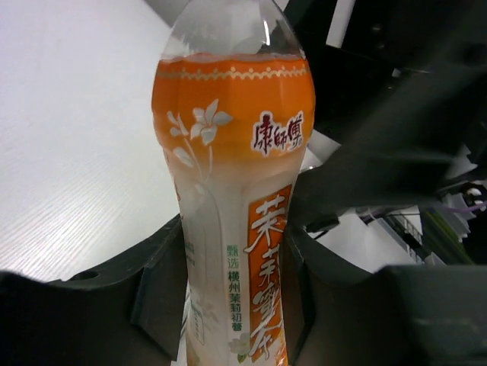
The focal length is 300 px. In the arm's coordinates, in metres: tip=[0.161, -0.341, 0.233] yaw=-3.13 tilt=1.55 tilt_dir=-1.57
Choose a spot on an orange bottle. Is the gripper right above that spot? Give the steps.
Orange bottle: at (233, 93)
Where the gripper would land: (233, 219)
Offset right in the picture ≈ -0.046 m
Offset up in the picture ≈ -0.007 m (measured in the arm's xy plane; from this camera angle, the point appears above the landing spot)
Picture right, in the arm's axes = (cos(yaw), sin(yaw)) = (cos(-3.13), sin(-3.13)) = (-1.000, -0.012)
Picture up, in the arm's axes = (-sin(yaw), cos(yaw)) = (0.012, -1.000)
Move = offset right × picture right + offset up × picture up = -0.046 × (-1.000, -0.012) + (-0.007) × (0.012, -1.000) = (0.046, 0.008) m
Target = tip + move = (0.161, -0.341) + (0.046, 0.008) = (0.207, -0.333) m
Distance to move = √(0.046² + 0.008²) = 0.047 m
Lined up (within 0.02 m)? 0.047 ≥ 0.02, so no
